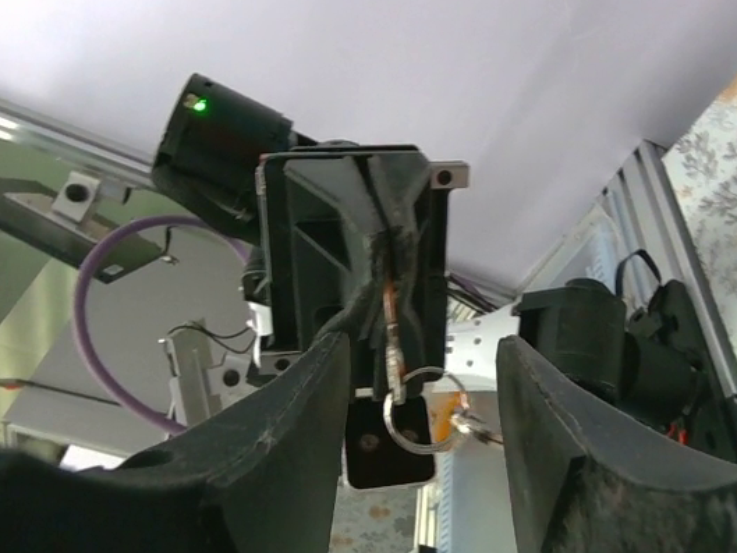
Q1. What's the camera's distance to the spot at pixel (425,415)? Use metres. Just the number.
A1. 0.280

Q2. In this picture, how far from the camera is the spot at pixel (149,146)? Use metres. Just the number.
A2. 0.749

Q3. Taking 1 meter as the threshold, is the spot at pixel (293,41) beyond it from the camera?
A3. nope

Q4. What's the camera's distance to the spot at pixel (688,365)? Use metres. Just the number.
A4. 0.440

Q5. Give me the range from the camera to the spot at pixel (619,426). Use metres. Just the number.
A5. 0.084

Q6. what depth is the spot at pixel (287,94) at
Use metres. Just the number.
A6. 0.670

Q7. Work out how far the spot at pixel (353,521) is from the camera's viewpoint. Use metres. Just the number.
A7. 2.147

